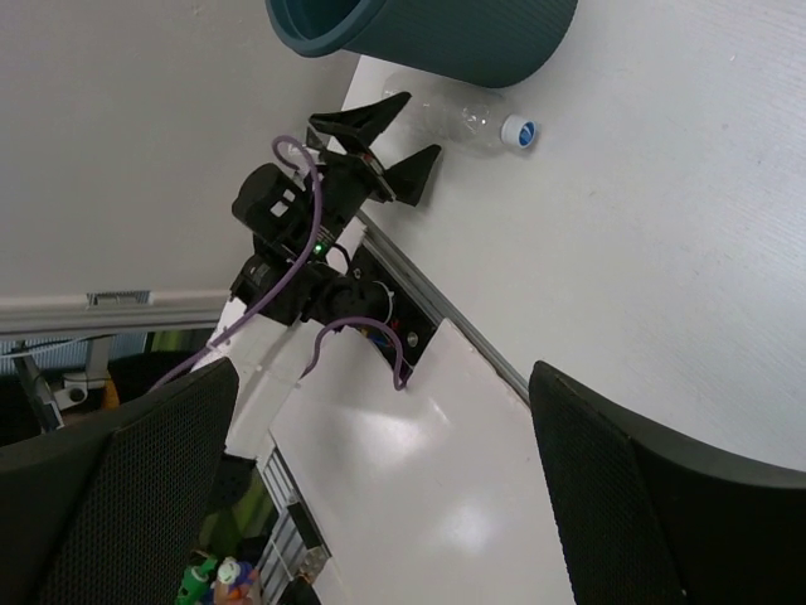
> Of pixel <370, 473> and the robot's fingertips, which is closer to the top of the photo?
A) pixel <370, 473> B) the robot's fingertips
B
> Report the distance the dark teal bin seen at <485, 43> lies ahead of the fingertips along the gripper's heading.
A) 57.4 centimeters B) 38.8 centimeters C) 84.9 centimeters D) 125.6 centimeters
B
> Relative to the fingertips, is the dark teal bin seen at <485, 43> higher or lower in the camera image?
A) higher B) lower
A
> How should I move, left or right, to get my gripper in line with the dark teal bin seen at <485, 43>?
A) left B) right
B
